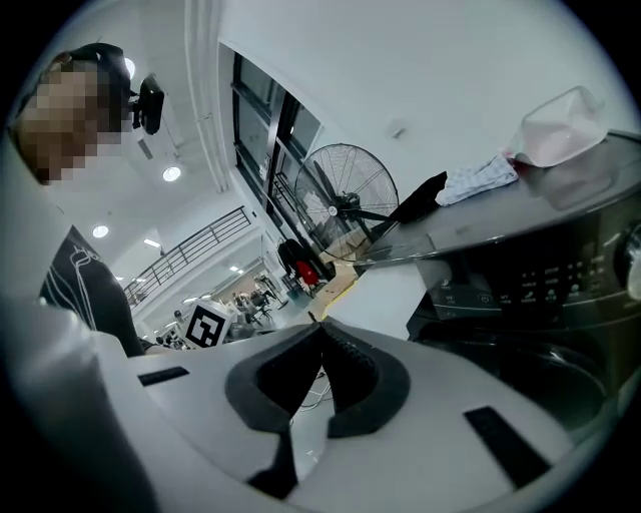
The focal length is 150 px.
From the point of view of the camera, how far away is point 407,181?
0.82 metres

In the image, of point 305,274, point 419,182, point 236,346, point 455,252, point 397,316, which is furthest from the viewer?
point 305,274

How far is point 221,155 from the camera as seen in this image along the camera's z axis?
145.03 inches

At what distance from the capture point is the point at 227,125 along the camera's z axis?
2764 mm

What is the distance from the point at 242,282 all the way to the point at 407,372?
5.71 m

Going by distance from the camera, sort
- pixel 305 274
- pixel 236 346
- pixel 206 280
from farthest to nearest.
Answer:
pixel 206 280
pixel 305 274
pixel 236 346

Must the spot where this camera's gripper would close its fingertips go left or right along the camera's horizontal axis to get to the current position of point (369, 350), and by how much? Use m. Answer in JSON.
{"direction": "right", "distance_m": 0.029}

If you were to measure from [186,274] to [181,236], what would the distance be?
4.304 ft

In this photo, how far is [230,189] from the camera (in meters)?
4.92

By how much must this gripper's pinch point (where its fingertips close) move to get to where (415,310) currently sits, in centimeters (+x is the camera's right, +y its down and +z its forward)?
(14.8, 3.6, 9.2)

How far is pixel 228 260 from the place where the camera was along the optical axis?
15.936 ft

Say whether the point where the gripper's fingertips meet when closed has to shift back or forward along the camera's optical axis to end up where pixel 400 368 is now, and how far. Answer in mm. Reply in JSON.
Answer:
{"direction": "back", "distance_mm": 60}

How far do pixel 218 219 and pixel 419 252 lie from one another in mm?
6009

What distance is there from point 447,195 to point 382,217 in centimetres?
55.6

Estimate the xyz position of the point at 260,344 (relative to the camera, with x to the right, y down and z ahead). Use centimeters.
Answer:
(-3.1, 4.7, 6.7)

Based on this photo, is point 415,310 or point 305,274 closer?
point 415,310

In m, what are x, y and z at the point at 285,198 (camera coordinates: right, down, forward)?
(-0.757, -1.104, 3.023)

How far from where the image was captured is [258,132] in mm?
2482

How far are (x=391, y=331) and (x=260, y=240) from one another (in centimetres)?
564.1

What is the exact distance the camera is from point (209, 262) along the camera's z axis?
4.51 m

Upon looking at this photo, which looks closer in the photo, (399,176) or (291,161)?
(399,176)

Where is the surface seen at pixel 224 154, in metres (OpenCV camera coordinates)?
(-2.892, -2.878, 3.570)

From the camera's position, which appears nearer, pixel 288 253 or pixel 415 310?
pixel 415 310

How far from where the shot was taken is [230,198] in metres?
4.91

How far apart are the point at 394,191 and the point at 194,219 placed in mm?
6177

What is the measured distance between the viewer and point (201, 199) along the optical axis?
14.859 ft

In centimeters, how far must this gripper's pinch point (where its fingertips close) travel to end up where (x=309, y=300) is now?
363.5
